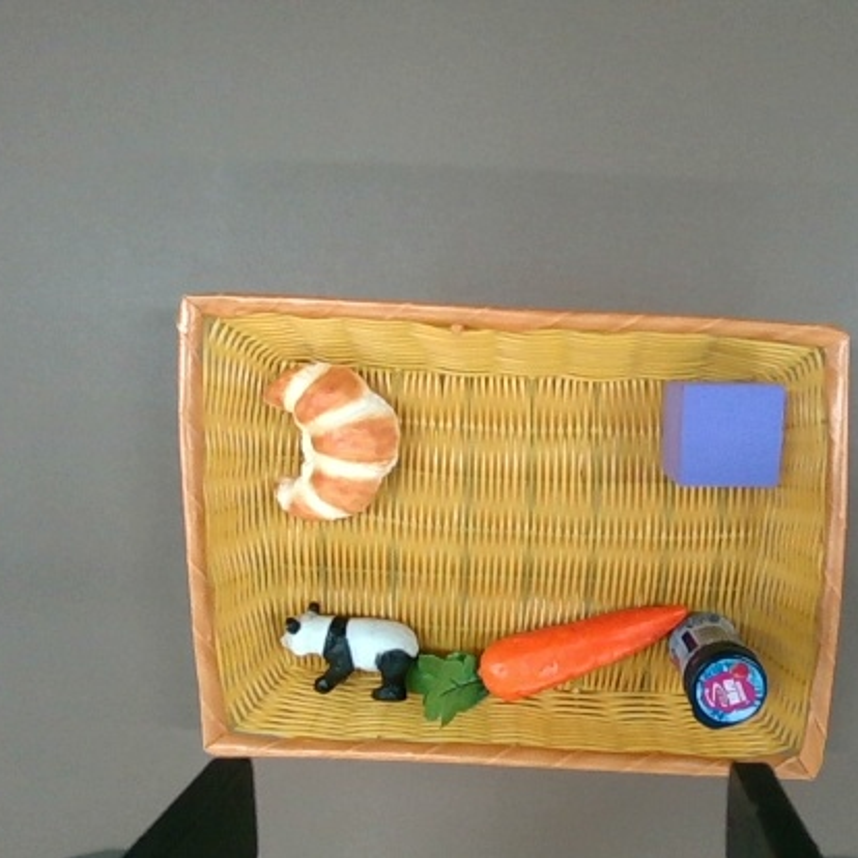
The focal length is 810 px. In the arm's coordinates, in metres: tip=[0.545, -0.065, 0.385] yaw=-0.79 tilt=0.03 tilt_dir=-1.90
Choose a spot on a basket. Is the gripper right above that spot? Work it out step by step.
Basket: at (527, 508)
Spot straight below the gripper: (519, 534)
Offset right in the picture ≈ 0.006 m
Offset up in the picture ≈ 0.017 m
Picture right, in the arm's axes = (cos(yaw), sin(yaw)) = (cos(-0.79), sin(-0.79)) = (0.704, -0.710)
Picture up, in the arm's axes = (-sin(yaw), cos(yaw)) = (0.710, 0.704)
Move = offset right × picture right + offset up × picture up = 0.006 × (0.704, -0.710) + 0.017 × (0.710, 0.704) = (0.016, 0.008) m
Goal = tip + move = (0.545, -0.065) + (0.016, 0.008) = (0.561, -0.057) m
Distance to move = √(0.016² + 0.008²) = 0.018 m
Lined up (within 0.02 m)? 0.018 < 0.02, so yes
